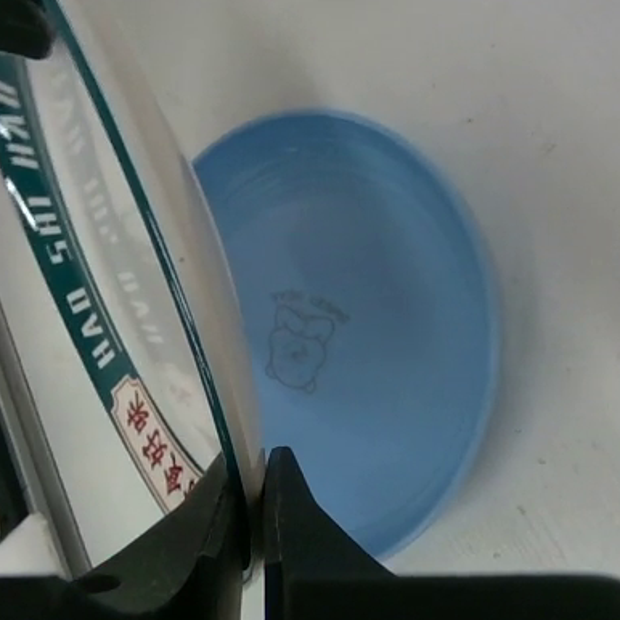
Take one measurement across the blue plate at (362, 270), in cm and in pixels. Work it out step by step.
Real span ≈ 16.7 cm
Opposite edges: (316, 111), (422, 529)
Apparent span = √((422 - 316)² + (529 - 111)²) = 431 px
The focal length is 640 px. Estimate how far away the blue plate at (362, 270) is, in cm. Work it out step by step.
Distance from the camera = focal length × real span / apparent span = 640 × 16.7 / 431 = 24.8 cm
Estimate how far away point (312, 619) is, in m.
0.03
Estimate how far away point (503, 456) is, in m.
0.23
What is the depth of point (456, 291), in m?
0.23
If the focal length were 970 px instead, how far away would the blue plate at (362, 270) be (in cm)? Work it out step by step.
Distance from the camera = focal length × real span / apparent span = 970 × 16.7 / 431 = 37.6 cm
